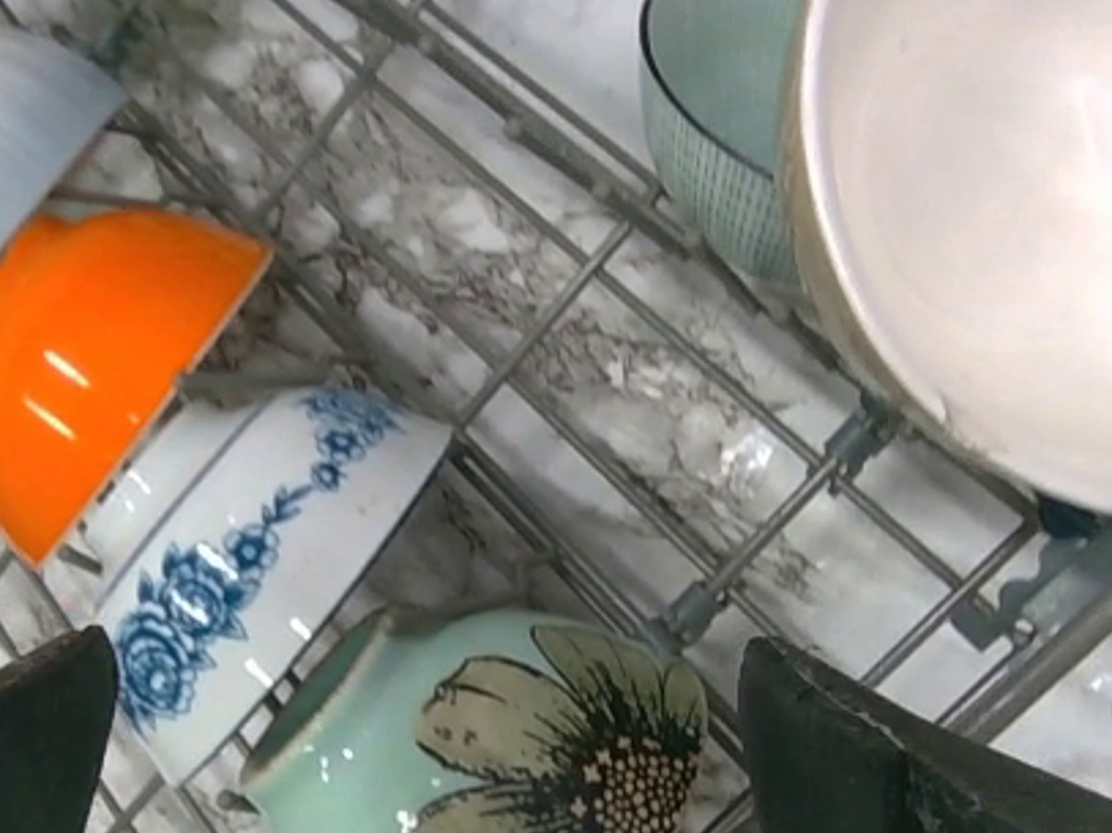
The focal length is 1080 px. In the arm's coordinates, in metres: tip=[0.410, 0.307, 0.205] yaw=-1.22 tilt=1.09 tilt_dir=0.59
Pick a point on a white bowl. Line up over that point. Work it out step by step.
White bowl: at (249, 514)
Going straight down, the gripper lands at: (597, 677)
Error right in the image ≈ -0.073 m
Error up in the image ≈ 0.037 m
Image right, in the arm's axes = (cos(yaw), sin(yaw)) = (cos(-1.22), sin(-1.22)) = (0.344, -0.939)
Image up, in the arm's axes = (-sin(yaw), cos(yaw)) = (0.939, 0.344)
Move = error right × image right + error up × image up = -0.073 × (0.344, -0.939) + 0.037 × (0.939, 0.344) = (0.010, 0.081) m
Target = tip + move = (0.410, 0.307) + (0.010, 0.081) = (0.420, 0.388) m
Distance to move = √(0.010² + 0.081²) = 0.082 m
Lined up before the move (within 0.02 m)? 0.082 ≥ 0.02, so no
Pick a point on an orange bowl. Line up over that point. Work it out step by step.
Orange bowl: at (75, 337)
Going straight down, the gripper lands at: (597, 677)
Error right in the image ≈ -0.129 m
Error up in the image ≈ 0.089 m
Image right, in the arm's axes = (cos(yaw), sin(yaw)) = (cos(-1.22), sin(-1.22)) = (0.344, -0.939)
Image up, in the arm's axes = (-sin(yaw), cos(yaw)) = (0.939, 0.344)
Move = error right × image right + error up × image up = -0.129 × (0.344, -0.939) + 0.089 × (0.939, 0.344) = (0.039, 0.152) m
Target = tip + move = (0.410, 0.307) + (0.039, 0.152) = (0.449, 0.459) m
Distance to move = √(0.039² + 0.152²) = 0.157 m
Lined up before the move (within 0.02 m)? 0.157 ≥ 0.02, so no
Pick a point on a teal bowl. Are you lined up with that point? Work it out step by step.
Teal bowl: at (722, 9)
Going straight down, the gripper lands at: (597, 677)
Error right in the image ≈ 0.029 m
Error up in the image ≈ 0.163 m
Image right, in the arm's axes = (cos(yaw), sin(yaw)) = (cos(-1.22), sin(-1.22)) = (0.344, -0.939)
Image up, in the arm's axes = (-sin(yaw), cos(yaw)) = (0.939, 0.344)
Move = error right × image right + error up × image up = 0.029 × (0.344, -0.939) + 0.163 × (0.939, 0.344) = (0.163, 0.029) m
Target = tip + move = (0.410, 0.307) + (0.163, 0.029) = (0.573, 0.336) m
Distance to move = √(0.163² + 0.029²) = 0.166 m
Lined up (within 0.02 m)? 0.166 ≥ 0.02, so no
